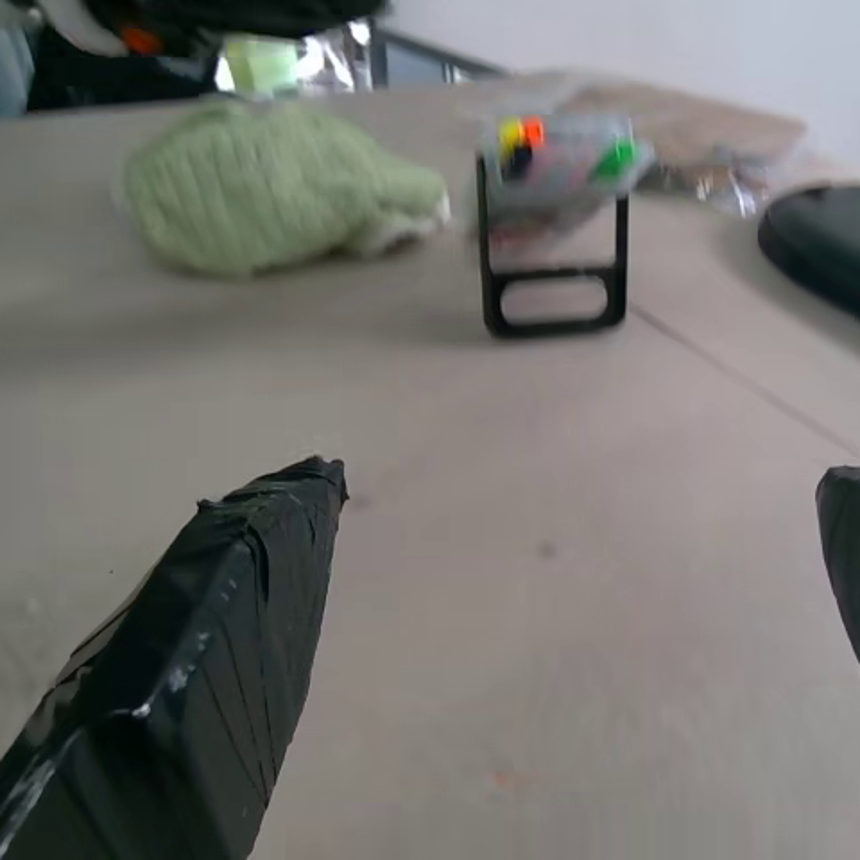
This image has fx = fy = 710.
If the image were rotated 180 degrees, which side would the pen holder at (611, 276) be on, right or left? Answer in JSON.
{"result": "left"}
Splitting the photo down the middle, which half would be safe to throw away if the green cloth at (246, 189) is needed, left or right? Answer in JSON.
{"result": "right"}
